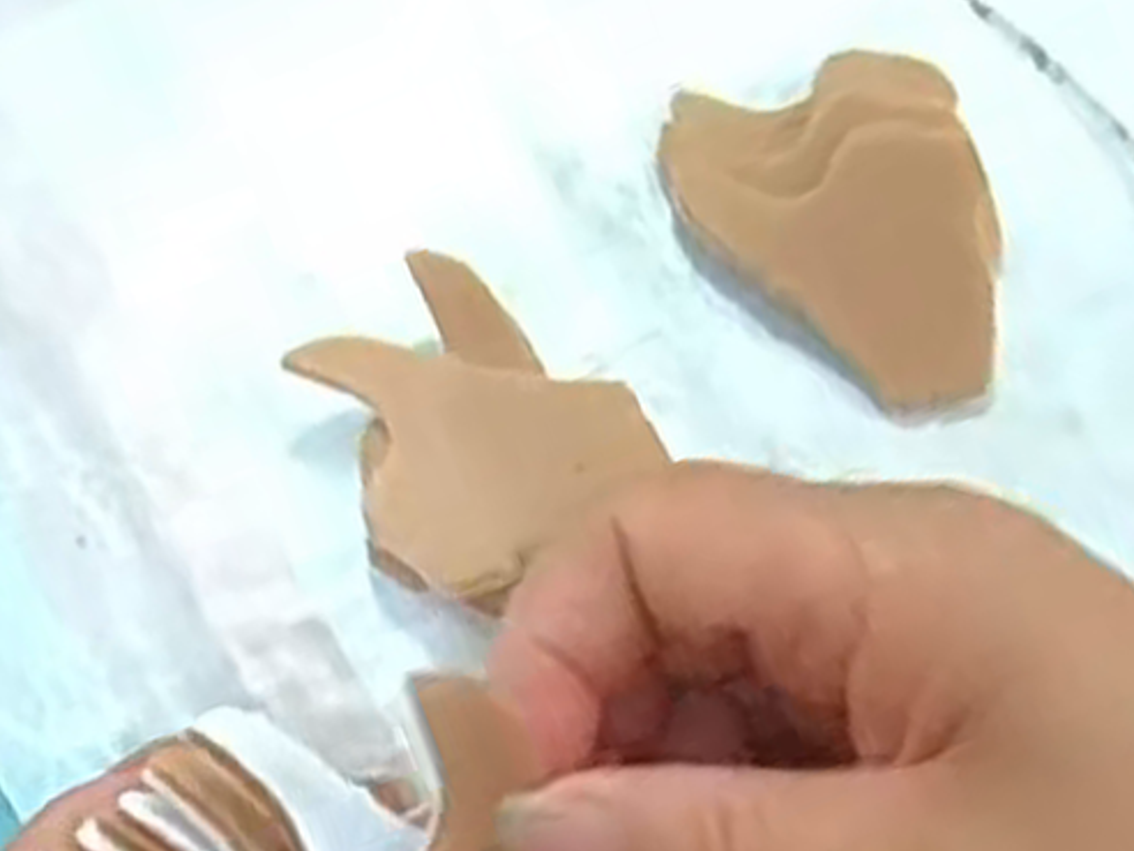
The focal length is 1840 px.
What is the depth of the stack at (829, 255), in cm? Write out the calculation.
Edges: (887, 53), (887, 412)
Physical size ≈ 7.1 cm
Size in the image = 412 - 53 = 359 px
Distance = focal length * physical size / size in the image = 1840 * 7.1 / 359 = 36.4 cm
